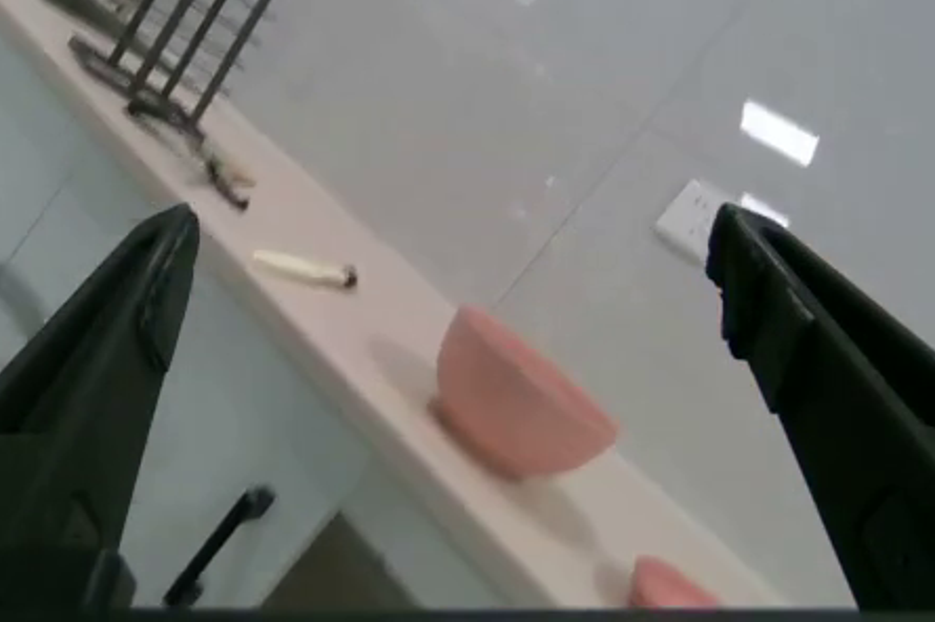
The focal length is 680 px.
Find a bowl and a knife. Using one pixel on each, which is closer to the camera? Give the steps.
Bowl: pixel (520, 408), depth ≈ 43.0 cm
Knife: pixel (301, 267), depth ≈ 54.9 cm
Comparison: 43.0 < 54.9
Closer to the camera: bowl
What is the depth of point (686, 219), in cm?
94.2
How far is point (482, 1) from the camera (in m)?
1.183
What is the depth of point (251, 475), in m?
0.457
